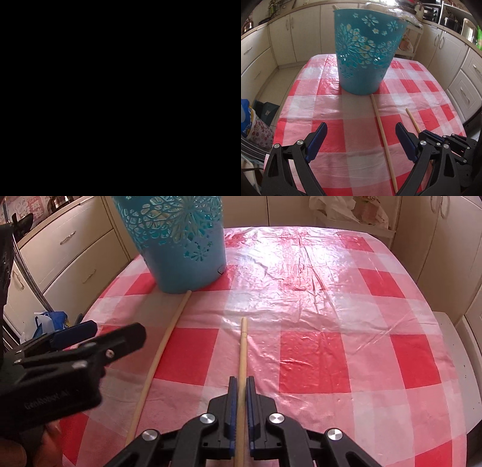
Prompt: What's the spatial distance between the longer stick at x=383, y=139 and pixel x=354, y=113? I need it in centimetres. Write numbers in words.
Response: seven centimetres

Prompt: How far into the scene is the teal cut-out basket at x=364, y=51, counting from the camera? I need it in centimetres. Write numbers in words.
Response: twelve centimetres

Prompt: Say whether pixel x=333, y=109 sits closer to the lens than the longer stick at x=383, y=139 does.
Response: no

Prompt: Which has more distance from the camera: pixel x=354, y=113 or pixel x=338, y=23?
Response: pixel x=354, y=113

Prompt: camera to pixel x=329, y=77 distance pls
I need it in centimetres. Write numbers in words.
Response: twenty-two centimetres

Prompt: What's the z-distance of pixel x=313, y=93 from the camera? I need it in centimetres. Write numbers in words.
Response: eighteen centimetres

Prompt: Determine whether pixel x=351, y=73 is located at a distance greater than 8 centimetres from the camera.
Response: yes

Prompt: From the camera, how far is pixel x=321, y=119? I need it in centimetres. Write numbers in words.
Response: fifteen centimetres

